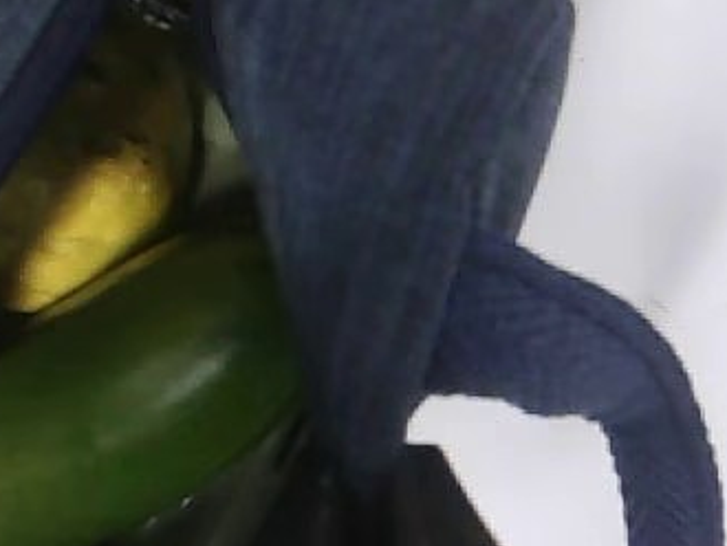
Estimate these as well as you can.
> What's the depth of the spot at (x=598, y=199) in this frame?
[A] 55 cm
[B] 90 cm
[C] 33 cm
[D] 147 cm
C
> Could you work out the distance between the spot at (x=569, y=485) and the spot at (x=684, y=274)?
[A] 7 cm
[B] 16 cm
A
> Would you say the spot at (x=673, y=212) lies more than 20 cm from where the camera is?
[A] No
[B] Yes
B
> Distance of the spot at (x=587, y=236) from camera < 50 cm?
[A] Yes
[B] No
A
> Estimate how far from the lens the spot at (x=371, y=461) is.
[A] 11 cm
[B] 23 cm
A
> Under 60 cm from the camera, the spot at (x=684, y=274)?
[A] Yes
[B] No
A
